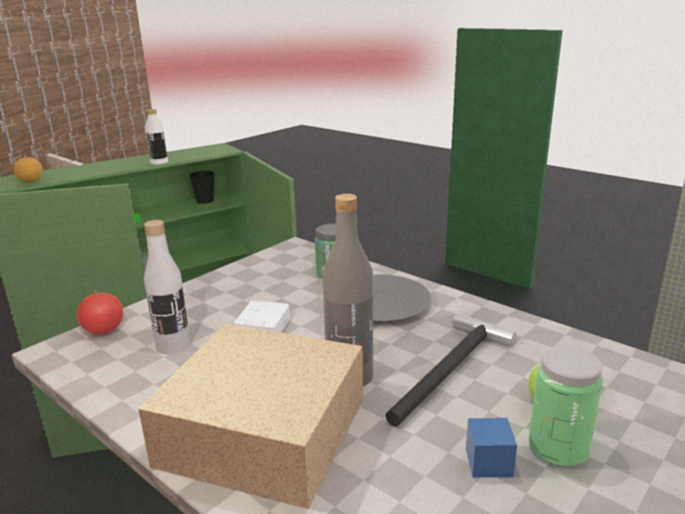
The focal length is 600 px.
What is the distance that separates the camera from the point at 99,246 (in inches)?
71.57

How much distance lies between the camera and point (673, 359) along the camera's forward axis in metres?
1.929

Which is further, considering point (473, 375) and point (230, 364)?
point (473, 375)

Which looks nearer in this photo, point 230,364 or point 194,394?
point 194,394

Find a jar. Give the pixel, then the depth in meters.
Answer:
(565, 405), 0.732 meters

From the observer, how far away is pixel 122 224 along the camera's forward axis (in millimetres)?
1806

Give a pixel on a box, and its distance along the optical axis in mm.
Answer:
[265,316], 1091 mm

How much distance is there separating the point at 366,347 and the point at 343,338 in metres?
0.043

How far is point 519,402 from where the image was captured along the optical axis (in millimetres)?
896

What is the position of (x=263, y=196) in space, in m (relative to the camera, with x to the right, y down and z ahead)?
(-0.265, -0.202, 2.007)

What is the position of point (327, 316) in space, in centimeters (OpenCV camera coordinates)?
(-2.3, 8.9, 90.1)

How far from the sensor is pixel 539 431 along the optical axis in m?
0.771

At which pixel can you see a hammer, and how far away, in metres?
(449, 364), 0.949 metres

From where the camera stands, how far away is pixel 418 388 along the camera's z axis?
0.890 m

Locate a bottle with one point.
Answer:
(164,294)

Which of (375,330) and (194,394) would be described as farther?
(375,330)

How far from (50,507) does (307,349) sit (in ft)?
4.846

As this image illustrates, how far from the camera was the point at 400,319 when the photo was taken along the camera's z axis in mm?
1127

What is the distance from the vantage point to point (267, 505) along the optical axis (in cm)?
72.6

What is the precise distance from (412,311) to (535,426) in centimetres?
38.9

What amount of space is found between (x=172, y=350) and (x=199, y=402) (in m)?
0.299
